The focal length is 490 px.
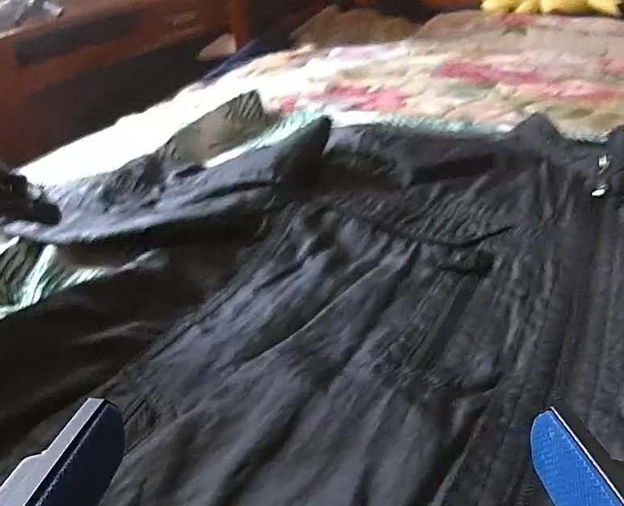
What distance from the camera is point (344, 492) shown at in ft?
0.473

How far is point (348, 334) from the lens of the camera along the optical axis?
224 millimetres

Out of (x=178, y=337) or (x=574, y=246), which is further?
(x=574, y=246)

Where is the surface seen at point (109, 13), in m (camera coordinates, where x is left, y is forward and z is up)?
(0.616, 1.275, 0.726)

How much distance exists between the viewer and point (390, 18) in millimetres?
1385

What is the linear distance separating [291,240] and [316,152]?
11.2cm

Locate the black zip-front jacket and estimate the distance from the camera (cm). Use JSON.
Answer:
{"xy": [502, 372], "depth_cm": 19.7}

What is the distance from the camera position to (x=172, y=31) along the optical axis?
1504 mm

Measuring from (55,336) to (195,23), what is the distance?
5.423ft

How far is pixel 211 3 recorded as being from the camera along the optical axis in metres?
1.649

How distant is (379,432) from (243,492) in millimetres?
53

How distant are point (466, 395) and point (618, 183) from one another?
0.832 ft

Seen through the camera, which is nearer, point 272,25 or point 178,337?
point 178,337

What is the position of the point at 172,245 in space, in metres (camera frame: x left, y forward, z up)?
(0.089, 0.305, 0.005)

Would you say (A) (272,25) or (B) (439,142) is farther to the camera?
(A) (272,25)

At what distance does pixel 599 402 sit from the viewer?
170 millimetres

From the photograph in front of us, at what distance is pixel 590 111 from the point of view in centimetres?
56.8

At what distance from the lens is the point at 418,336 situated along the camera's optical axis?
0.730 ft
